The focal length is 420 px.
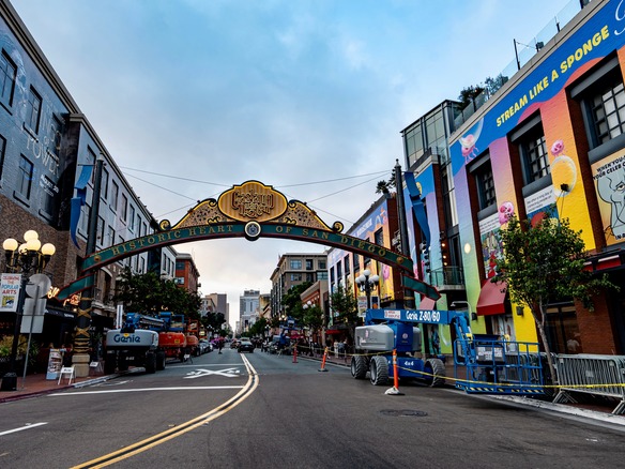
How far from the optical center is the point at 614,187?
15.8 meters

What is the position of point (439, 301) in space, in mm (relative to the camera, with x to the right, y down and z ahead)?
(7918, 4245, 27805)

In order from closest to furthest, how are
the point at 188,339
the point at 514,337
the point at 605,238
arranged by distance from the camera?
1. the point at 605,238
2. the point at 514,337
3. the point at 188,339

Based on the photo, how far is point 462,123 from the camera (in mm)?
26719

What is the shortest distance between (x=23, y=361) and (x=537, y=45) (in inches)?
1114

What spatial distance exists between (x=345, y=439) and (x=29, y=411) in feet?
25.6

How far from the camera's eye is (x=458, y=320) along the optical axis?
49.7 ft

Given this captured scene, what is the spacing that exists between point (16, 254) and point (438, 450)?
16517 millimetres

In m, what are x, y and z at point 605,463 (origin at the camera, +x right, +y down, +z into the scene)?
(3.79, 2.99, 5.95)

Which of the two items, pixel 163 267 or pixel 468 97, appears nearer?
pixel 468 97

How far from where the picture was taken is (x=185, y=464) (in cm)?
519

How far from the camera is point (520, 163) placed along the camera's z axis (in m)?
21.4

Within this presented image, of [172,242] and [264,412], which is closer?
[264,412]

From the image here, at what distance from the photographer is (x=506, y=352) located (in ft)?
41.9

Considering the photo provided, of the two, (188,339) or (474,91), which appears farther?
(188,339)

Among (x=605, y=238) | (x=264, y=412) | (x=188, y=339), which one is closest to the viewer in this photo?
(x=264, y=412)

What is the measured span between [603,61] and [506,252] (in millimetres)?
8491

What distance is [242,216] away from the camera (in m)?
22.0

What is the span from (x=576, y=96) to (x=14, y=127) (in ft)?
93.6

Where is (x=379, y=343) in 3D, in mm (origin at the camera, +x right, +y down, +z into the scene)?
(2553, 4252, 16927)

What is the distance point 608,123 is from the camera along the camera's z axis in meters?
16.8

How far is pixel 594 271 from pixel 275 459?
14.2m

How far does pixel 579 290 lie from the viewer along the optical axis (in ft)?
42.7
